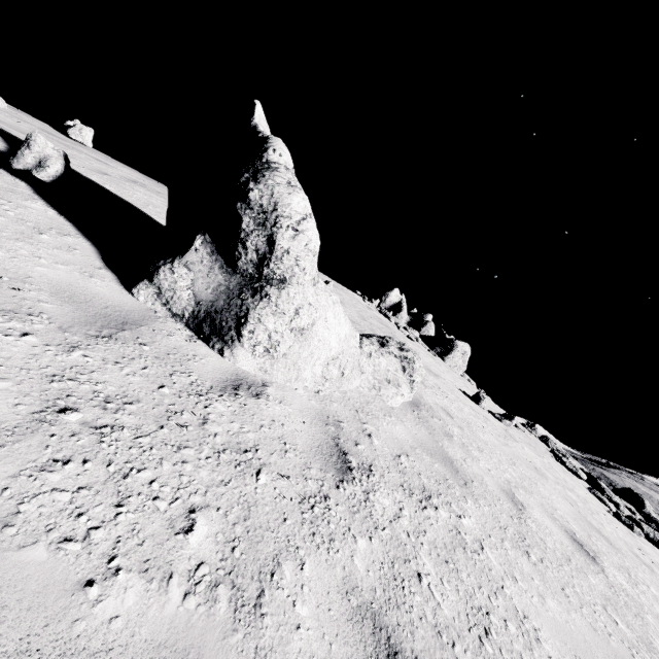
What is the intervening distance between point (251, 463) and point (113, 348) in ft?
4.33

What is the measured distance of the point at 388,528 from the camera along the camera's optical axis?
2357 mm

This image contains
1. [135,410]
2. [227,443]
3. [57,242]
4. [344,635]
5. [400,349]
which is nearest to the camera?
[344,635]

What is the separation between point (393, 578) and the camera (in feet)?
6.45

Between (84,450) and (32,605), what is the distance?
67 centimetres

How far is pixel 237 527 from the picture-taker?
1.68 m

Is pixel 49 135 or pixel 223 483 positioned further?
pixel 49 135

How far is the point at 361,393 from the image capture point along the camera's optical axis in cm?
474

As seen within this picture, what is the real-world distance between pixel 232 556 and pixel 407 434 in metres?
3.26

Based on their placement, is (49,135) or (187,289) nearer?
(187,289)

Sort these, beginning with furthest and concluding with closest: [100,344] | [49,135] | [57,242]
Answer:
[49,135]
[57,242]
[100,344]

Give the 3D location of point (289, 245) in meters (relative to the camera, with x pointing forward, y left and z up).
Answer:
(3.30, 0.40, 0.84)

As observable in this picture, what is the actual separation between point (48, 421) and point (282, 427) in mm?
1557

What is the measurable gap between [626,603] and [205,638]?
4853 mm

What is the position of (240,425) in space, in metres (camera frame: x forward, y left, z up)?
(2.45, 0.66, -0.72)

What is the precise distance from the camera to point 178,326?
3318 mm

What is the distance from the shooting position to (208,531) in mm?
1570

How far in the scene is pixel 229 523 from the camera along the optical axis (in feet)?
5.49

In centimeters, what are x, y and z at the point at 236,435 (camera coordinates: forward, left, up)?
(233, 66, -75)

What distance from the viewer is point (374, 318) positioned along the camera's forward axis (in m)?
14.4

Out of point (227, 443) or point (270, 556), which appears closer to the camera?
point (270, 556)

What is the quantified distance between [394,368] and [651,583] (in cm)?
501

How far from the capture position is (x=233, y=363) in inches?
129
